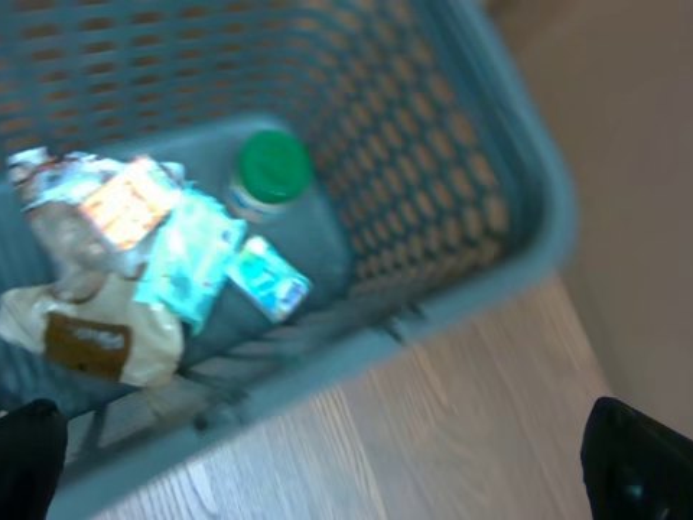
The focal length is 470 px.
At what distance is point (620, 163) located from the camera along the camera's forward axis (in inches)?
24.52

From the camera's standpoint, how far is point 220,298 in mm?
454

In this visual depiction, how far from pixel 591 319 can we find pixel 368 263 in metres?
0.398

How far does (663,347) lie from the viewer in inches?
24.43

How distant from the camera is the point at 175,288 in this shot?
1.338 ft

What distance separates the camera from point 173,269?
41.2cm

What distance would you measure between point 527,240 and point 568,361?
1.408 ft

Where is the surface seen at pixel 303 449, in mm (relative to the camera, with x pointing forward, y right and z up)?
(483, -45, -197)

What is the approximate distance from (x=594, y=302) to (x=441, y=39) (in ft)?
1.626

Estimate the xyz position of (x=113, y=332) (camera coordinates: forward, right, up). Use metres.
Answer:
(0.372, -0.193, -0.060)

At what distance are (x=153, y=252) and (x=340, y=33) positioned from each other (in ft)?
0.825

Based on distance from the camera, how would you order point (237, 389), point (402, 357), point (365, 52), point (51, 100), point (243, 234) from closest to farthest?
1. point (237, 389)
2. point (51, 100)
3. point (365, 52)
4. point (243, 234)
5. point (402, 357)

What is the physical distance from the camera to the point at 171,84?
0.403 metres

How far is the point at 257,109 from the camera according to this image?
1.650 feet

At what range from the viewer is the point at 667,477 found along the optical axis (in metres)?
0.076

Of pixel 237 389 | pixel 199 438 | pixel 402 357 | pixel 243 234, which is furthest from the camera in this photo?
pixel 402 357

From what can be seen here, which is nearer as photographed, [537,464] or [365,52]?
[365,52]

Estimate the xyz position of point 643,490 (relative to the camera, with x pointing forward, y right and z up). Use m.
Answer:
(0.082, 0.050, -0.039)

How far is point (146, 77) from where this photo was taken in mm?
380

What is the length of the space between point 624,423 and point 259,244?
40.3 centimetres

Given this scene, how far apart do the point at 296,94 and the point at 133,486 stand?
403 millimetres

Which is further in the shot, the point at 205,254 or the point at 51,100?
the point at 205,254
